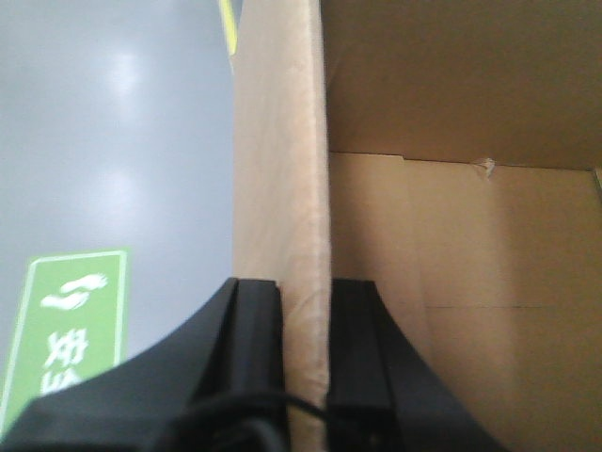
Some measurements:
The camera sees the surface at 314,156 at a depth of 4.2 inches.
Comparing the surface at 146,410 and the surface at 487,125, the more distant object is the surface at 487,125.
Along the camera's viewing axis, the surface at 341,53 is 10.3 inches out.
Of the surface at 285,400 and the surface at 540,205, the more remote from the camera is the surface at 540,205.
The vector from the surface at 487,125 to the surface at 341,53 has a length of 5.6 inches.
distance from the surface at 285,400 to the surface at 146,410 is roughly 0.9 inches
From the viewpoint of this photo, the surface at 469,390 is 12.9 inches away.
